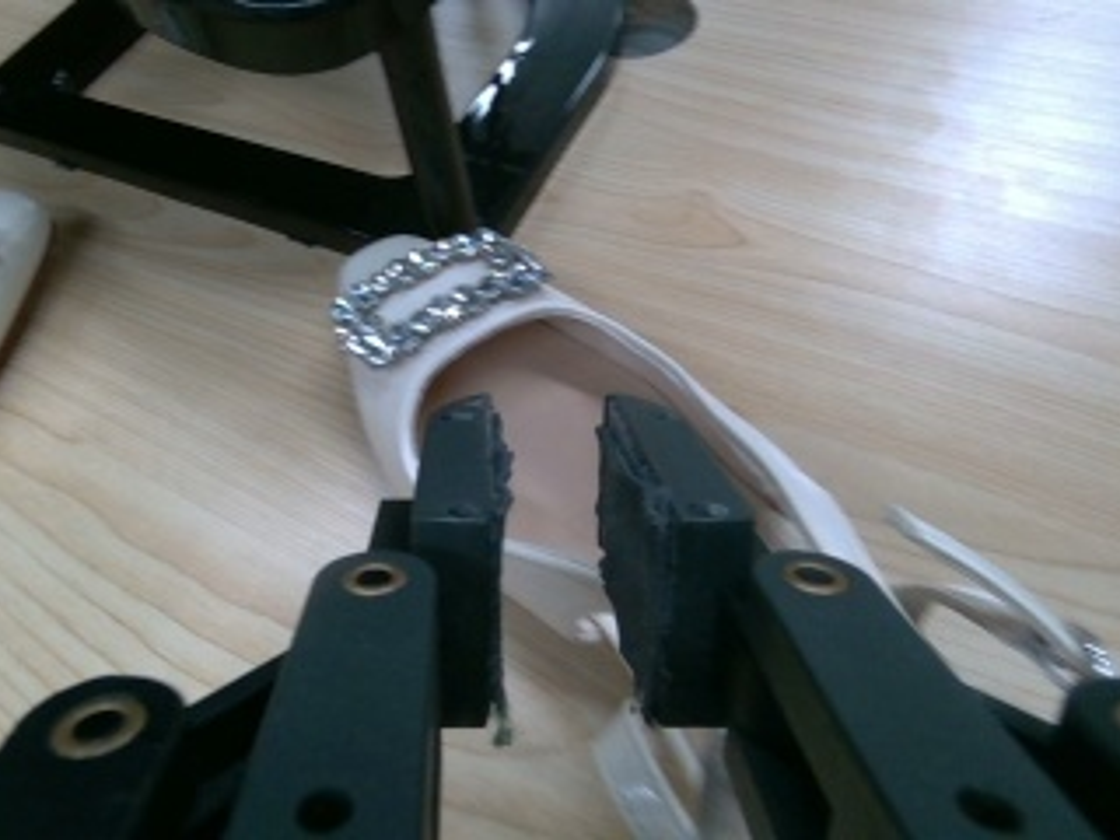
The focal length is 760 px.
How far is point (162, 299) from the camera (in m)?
0.28
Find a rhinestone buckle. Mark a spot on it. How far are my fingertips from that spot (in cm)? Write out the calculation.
Where the fingertips would meet: at (548, 463), depth ≈ 11.2 cm
Rhinestone buckle: at (379, 341), depth ≈ 19.8 cm
Ahead = object depth - fingertip depth = 19.8 - 11.2 = 8.6 cm
Right of the fingertips ≈ -3.7 cm
Down from the fingertips ≈ -2.7 cm
Distance = √(ahead² + right² + down²) = √(8.6² + (-3.7)² + (-2.7)²) = 9.7 cm
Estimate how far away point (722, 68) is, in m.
0.29
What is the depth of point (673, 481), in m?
0.08
